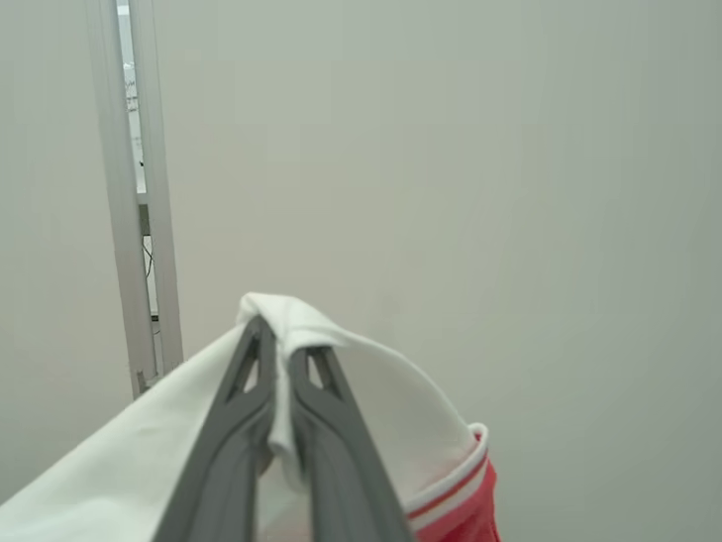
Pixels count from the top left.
What is the Euclidean distance between the spot at pixel (x=204, y=141) and the spot at pixel (x=630, y=224) (centimetres)?
58.6 cm
Straight-line distance, the spot at pixel (x=73, y=68) to the spot at pixel (x=301, y=229) (centimetres)?
37.1 cm
what is distance of the spot at pixel (x=316, y=112) to the camera
Report lengths in centimetres.
65.1 cm
